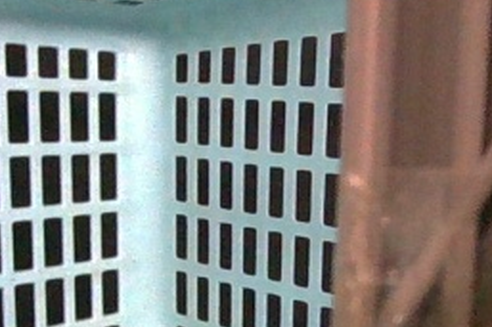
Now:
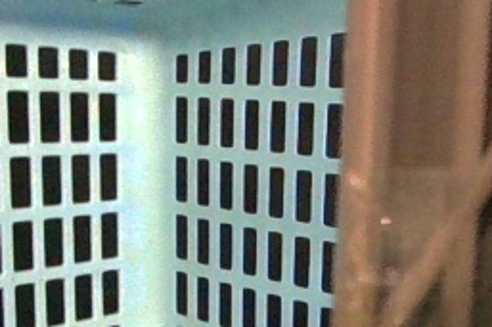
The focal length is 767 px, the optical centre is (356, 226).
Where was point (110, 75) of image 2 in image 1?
[109, 74]
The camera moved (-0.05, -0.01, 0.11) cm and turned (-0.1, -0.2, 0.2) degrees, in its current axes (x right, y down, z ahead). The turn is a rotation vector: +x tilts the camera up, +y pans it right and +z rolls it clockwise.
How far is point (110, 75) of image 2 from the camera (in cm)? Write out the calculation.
Match in image 1: (109, 74)
Lens distortion: small
Corrected for the turn = (109, 74) rotated by (0.1, 0.2, -0.2) degrees = (111, 74)
Parallax in x = 111 - 110 = 1 px, too small to triangulate
Depth by eye ≈ 33.8 cm
